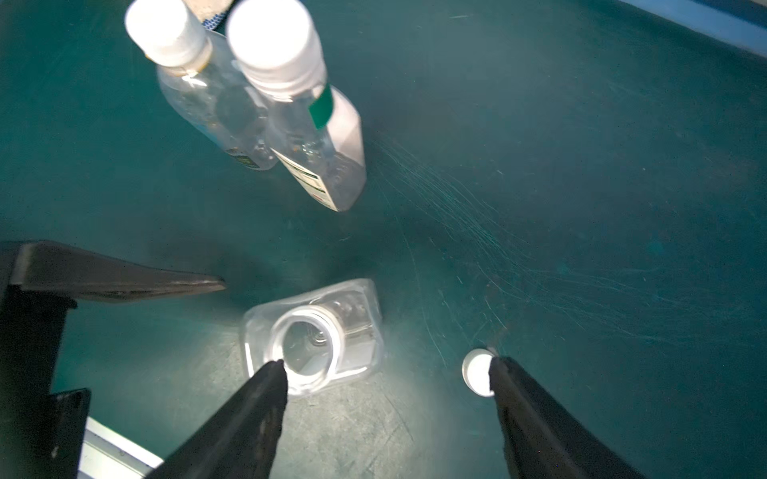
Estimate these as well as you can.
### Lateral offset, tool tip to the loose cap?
95 millimetres right

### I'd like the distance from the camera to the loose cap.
281 millimetres

